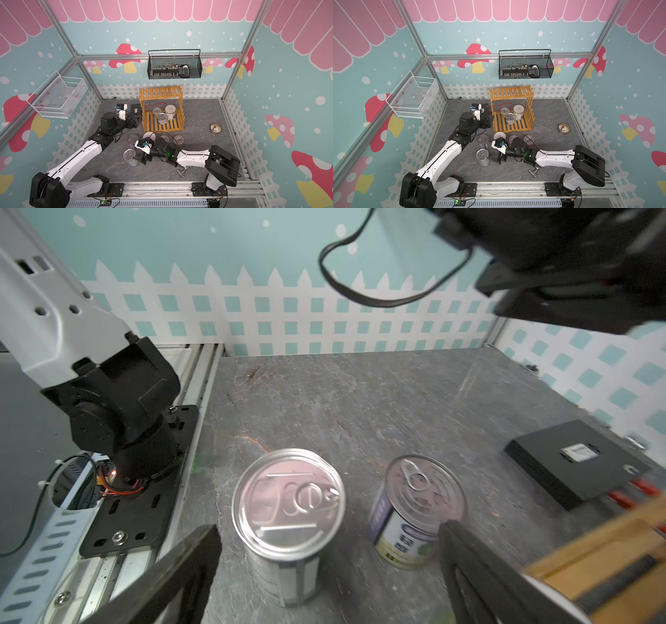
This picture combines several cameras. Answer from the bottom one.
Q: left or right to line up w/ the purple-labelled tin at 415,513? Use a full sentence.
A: To reach the purple-labelled tin at 415,513, the hand has to go right.
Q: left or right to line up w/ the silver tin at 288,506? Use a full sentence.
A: To reach the silver tin at 288,506, the hand has to go left.
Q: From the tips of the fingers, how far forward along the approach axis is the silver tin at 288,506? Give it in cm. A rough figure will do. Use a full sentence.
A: The forward distance from the fingertips along the approach axis to the silver tin at 288,506 is 5 centimetres.
